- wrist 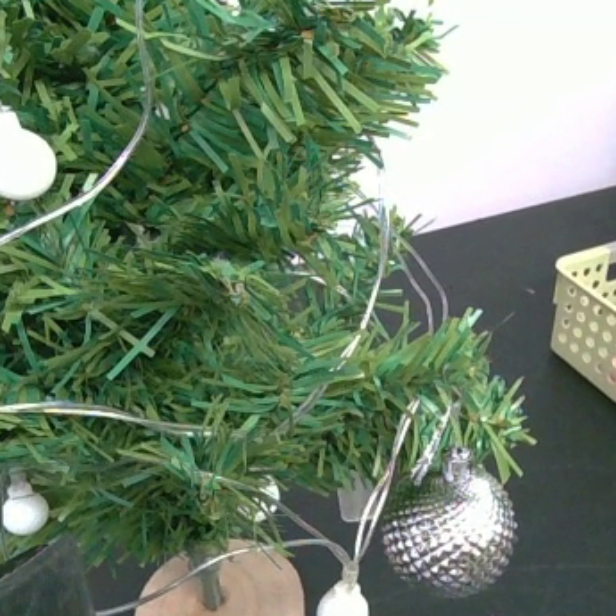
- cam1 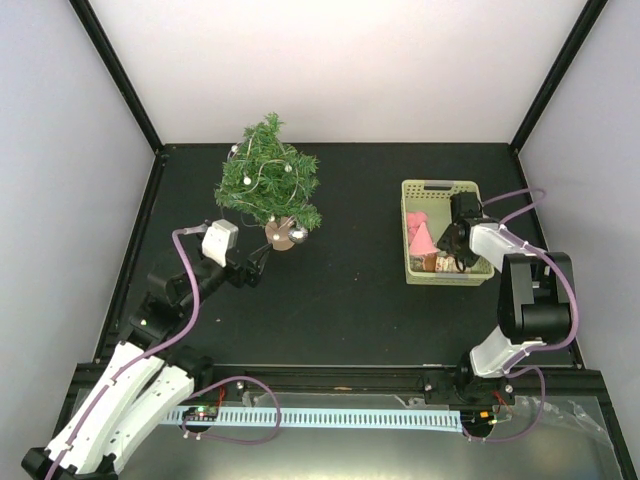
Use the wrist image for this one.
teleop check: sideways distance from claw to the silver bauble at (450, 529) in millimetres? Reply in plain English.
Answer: Laterally, the silver bauble at (450, 529) lies away from the gripper tips by 12mm right.
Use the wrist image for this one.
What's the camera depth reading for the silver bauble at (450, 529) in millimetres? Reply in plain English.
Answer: The depth at the silver bauble at (450, 529) is 230mm.
